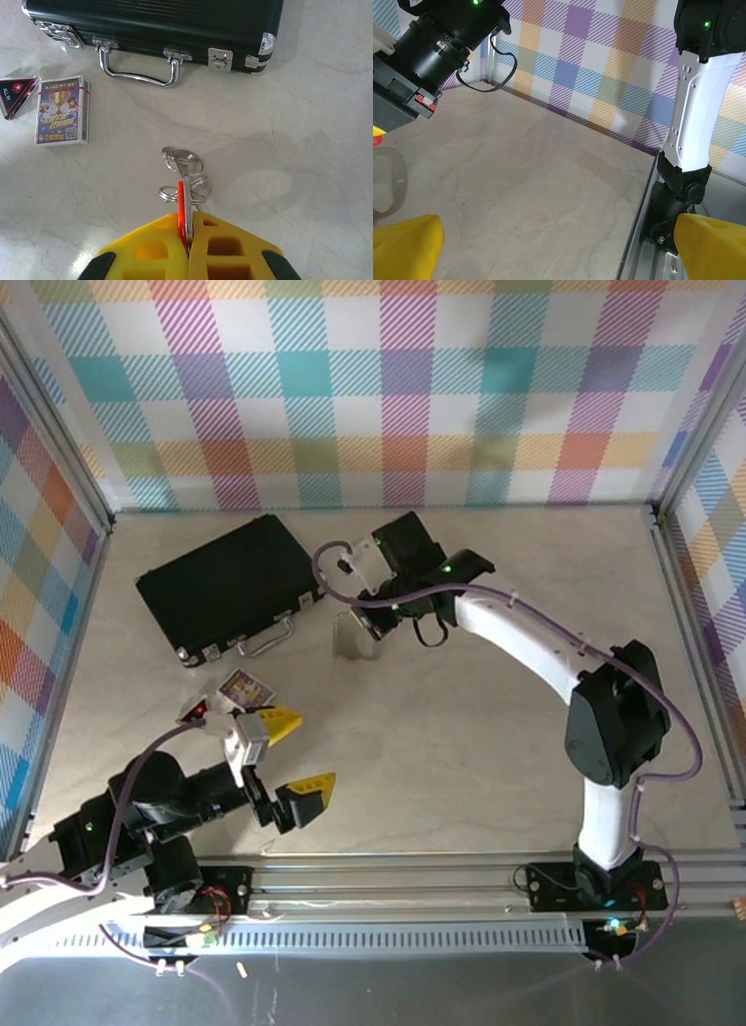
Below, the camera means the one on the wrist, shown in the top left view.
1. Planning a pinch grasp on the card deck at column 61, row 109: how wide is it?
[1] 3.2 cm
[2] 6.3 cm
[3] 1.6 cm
2
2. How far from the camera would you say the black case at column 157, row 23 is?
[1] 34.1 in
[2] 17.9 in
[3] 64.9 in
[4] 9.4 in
4
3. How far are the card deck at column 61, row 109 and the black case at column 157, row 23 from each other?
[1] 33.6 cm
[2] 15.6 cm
2
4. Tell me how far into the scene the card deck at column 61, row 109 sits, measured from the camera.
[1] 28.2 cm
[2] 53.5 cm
1
